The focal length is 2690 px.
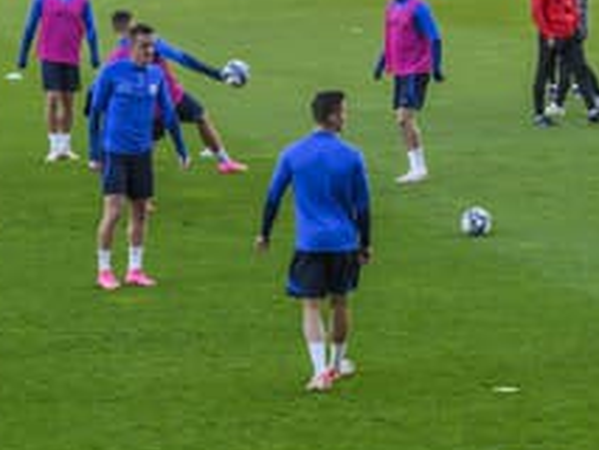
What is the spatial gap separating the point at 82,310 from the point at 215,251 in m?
2.61

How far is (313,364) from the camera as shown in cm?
1706

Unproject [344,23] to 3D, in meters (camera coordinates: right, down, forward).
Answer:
(0.68, -3.03, 40.36)

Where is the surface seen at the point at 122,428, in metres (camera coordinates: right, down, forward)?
(-1.04, 1.19, 15.80)

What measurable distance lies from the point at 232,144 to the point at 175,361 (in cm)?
1035

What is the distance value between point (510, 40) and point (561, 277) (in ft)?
58.6

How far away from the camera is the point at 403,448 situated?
15.3 m

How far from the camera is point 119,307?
1952cm

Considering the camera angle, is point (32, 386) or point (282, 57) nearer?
point (32, 386)

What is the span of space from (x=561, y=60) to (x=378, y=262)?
8.60 m

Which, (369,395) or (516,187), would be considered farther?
(516,187)

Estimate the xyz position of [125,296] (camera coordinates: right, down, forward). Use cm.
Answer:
(-129, 53, 1996)

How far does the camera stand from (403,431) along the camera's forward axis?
51.3 ft

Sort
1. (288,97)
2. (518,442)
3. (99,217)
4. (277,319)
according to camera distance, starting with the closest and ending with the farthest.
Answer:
(518,442) → (277,319) → (99,217) → (288,97)

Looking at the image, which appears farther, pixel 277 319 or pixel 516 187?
pixel 516 187

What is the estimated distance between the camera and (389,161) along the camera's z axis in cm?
2642

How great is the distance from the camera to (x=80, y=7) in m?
27.2

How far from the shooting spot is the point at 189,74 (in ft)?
112

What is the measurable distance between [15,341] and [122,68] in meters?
2.85

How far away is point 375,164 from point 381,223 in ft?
11.2

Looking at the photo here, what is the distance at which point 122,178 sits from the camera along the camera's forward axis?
795 inches

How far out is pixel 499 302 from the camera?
19.4 m

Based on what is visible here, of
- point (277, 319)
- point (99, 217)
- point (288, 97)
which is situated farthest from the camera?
point (288, 97)
